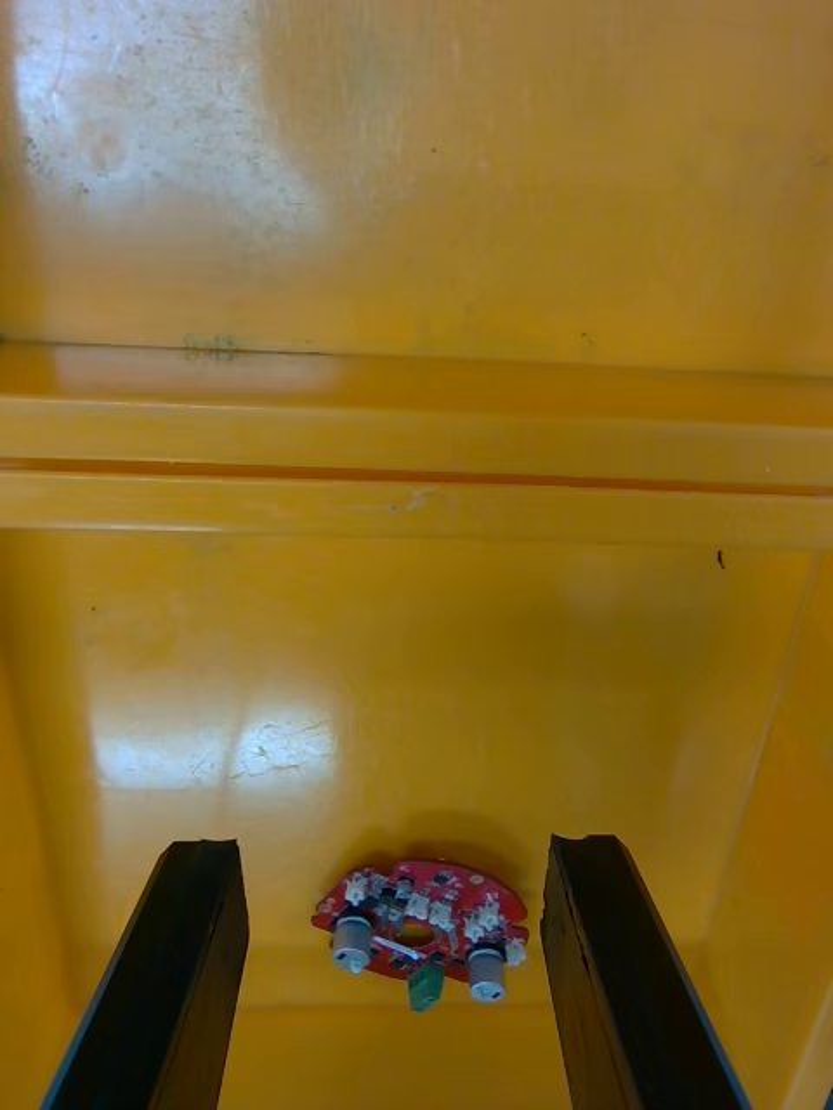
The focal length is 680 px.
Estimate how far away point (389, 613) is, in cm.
25.4
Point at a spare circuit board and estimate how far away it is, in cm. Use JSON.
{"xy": [422, 911], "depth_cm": 29.2}
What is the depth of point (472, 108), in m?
0.196
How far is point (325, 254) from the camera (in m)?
0.209
